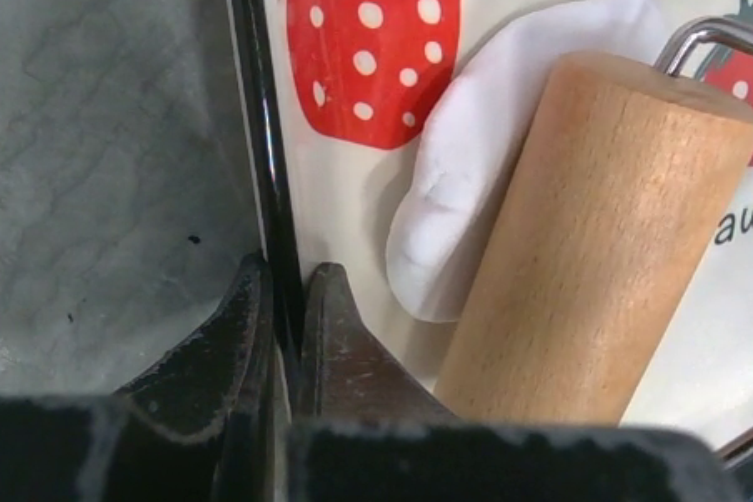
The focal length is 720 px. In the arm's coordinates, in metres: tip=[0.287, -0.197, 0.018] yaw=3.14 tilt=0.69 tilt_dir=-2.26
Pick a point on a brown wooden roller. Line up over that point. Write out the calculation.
Brown wooden roller: pixel (642, 139)
Going straight down, the gripper lands at: (288, 261)
Gap right in the picture ≈ 0.050 m
Gap up in the picture ≈ 0.033 m
Picture right, in the arm's axes = (cos(yaw), sin(yaw)) = (cos(3.14), sin(3.14)) = (-1.000, 0.002)
Picture up, in the arm's axes = (-sin(yaw), cos(yaw)) = (-0.002, -1.000)
Move = gap right × picture right + gap up × picture up = 0.050 × (-1.000, 0.002) + 0.033 × (-0.002, -1.000) = (-0.050, -0.033) m
New position = tip + move = (0.287, -0.197) + (-0.050, -0.033) = (0.237, -0.230) m
Length of the move = √((-0.050)² + (-0.033)²) = 0.060 m
Lined up to begin with (within 0.02 m)? 0.060 ≥ 0.02, so no
